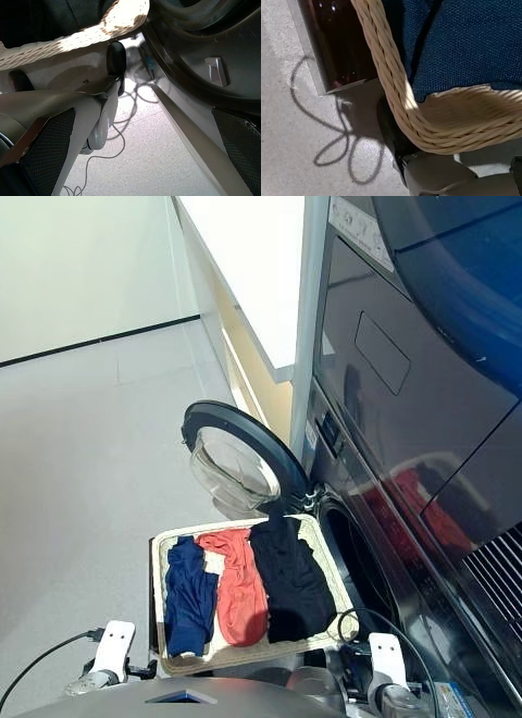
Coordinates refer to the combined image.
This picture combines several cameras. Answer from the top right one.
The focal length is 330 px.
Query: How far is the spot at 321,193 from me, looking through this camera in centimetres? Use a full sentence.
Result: The estimated depth of the spot at 321,193 from the camera is 49.1 centimetres.
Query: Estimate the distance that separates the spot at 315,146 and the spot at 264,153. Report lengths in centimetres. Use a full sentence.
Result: The direct distance between the spot at 315,146 and the spot at 264,153 works out to 8.1 centimetres.
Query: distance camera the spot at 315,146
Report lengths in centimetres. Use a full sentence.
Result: The camera sees the spot at 315,146 at a depth of 48.9 centimetres.
